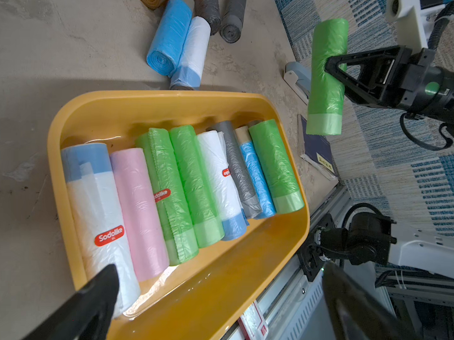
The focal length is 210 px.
(1) Towing the white roll @ [101, 230] and the green roll @ [268, 143] away from the lens together, is the white roll @ [101, 230] the trailing one?
Solution: Yes
(2) Reading this image like a line of English text, which would you reach first, the white roll @ [101, 230] or the grey plastic roll @ [249, 200]?
Solution: The white roll
(3) Sorting by position in the frame with the highest in the image listed first, which of the white roll @ [101, 230] or the green roll @ [268, 143] comes first?
Solution: The green roll
(4) To stack the grey plastic roll @ [249, 200] on top of the white roll @ [101, 230], which way across the picture must the grey plastic roll @ [249, 200] be moved, right or left?
Solution: Left
(5) Which has less clearance from the photo's top edge, the green roll @ [268, 143] or the grey plastic roll @ [249, 200]?
Solution: The green roll
